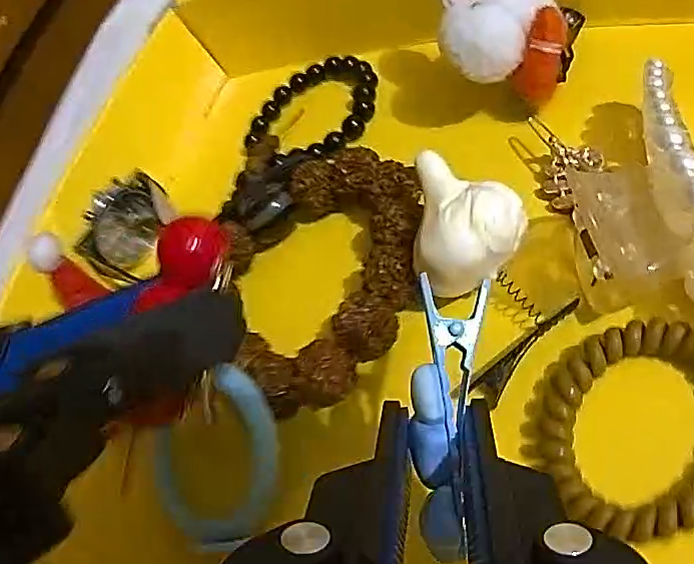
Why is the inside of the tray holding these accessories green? The inside of the tray is not green; it is yellow.
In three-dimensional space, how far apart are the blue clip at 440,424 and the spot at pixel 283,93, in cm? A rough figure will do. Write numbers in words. twenty centimetres
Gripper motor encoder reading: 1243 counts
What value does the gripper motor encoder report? The gripper motor encoder reports 1243 counts.
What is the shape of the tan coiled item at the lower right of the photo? The tan coiled item is ring-shaped.
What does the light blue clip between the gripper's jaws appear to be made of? Painted metal, with smooth blue decorations
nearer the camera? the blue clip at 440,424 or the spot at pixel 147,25 the blue clip at 440,424
